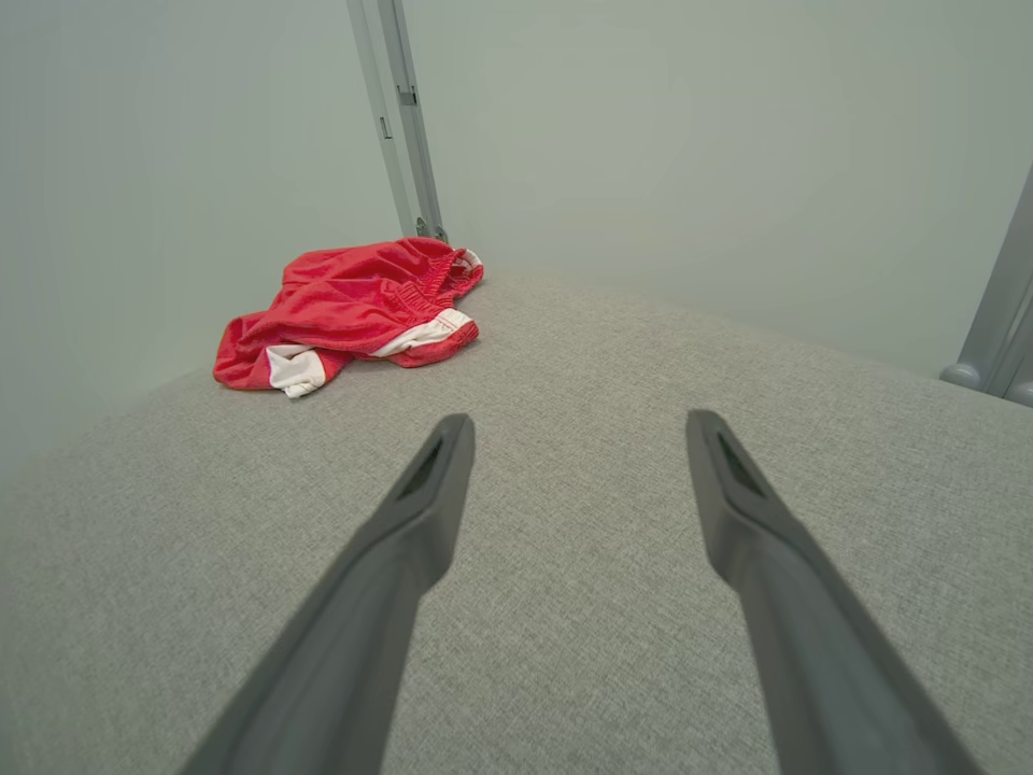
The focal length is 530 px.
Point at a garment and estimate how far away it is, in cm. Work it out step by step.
Pixel: (362, 305)
Edge pixels: (219, 346), (479, 280)
Span in the image = √((479 - 219)² + (346 - 280)²) = 268 px
Real span ≈ 23.0 cm
Distance from the camera = focal length × real span / span in the image = 530 × 23.0 / 268 = 45.5 cm
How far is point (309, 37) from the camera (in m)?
0.811
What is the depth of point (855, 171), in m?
0.575
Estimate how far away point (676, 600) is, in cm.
22.0
